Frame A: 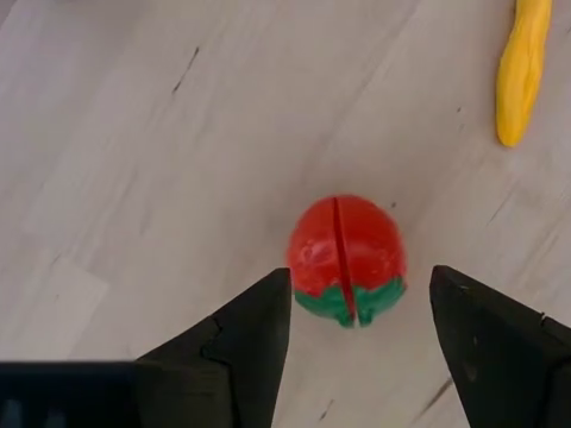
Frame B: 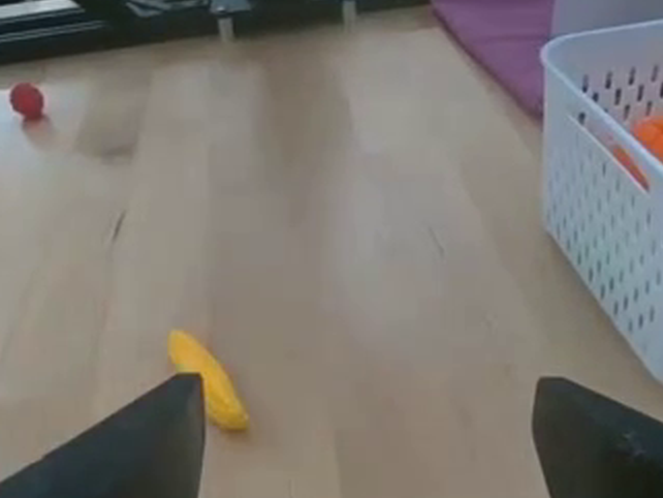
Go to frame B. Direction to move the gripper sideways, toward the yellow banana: left.
